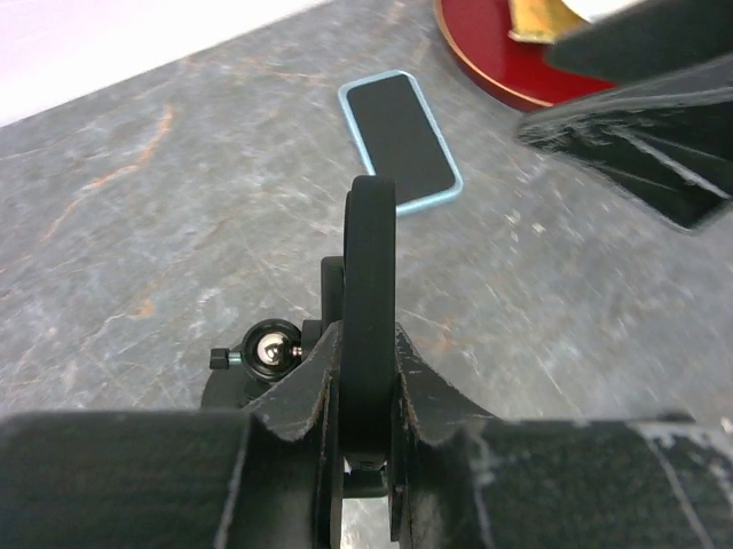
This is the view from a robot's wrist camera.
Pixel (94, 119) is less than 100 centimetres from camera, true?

Yes

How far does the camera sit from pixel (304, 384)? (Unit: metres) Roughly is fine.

0.09 metres

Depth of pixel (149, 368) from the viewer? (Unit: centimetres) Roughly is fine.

37 centimetres

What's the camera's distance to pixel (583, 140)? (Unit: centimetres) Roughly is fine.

17 centimetres

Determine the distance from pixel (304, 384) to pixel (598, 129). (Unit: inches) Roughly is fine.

6 inches

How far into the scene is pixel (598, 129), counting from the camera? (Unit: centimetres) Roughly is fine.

17 centimetres

